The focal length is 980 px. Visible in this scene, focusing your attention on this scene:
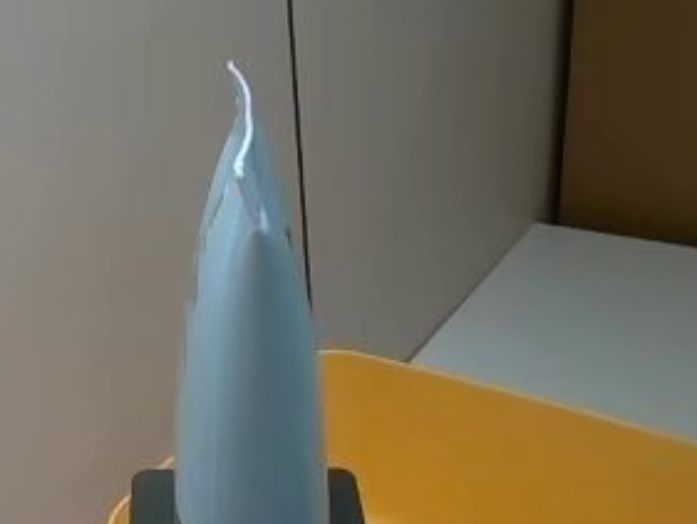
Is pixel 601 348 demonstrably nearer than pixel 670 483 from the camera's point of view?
No

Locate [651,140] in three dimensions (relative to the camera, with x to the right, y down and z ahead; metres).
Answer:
(0.273, -0.110, 0.945)

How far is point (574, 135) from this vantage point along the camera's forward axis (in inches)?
38.54

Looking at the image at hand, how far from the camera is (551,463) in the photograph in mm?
525

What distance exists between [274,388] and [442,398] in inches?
16.76

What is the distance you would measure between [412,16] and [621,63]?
0.33 meters

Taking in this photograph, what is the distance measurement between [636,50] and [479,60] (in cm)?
20.6

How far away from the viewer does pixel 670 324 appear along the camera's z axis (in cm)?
82.0

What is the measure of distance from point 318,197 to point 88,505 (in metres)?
0.24

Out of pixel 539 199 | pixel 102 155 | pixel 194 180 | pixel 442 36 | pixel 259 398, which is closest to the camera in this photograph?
pixel 259 398

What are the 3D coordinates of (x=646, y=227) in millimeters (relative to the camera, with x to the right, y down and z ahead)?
(280, -32, 983)

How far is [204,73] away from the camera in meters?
0.47

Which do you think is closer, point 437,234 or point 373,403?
point 373,403

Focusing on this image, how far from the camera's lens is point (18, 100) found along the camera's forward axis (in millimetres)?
372

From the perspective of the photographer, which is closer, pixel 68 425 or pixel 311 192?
pixel 68 425

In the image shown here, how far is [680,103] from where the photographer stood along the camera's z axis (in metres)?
0.92

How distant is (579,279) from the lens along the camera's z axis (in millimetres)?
889

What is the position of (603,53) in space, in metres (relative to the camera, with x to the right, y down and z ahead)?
(0.227, -0.187, 0.934)

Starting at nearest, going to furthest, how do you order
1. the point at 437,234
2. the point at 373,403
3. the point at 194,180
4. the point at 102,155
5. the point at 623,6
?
1. the point at 102,155
2. the point at 194,180
3. the point at 373,403
4. the point at 437,234
5. the point at 623,6

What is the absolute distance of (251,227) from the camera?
12.2 cm

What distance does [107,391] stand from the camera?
452mm

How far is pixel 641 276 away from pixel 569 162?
15.3cm

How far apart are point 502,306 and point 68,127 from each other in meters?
0.52
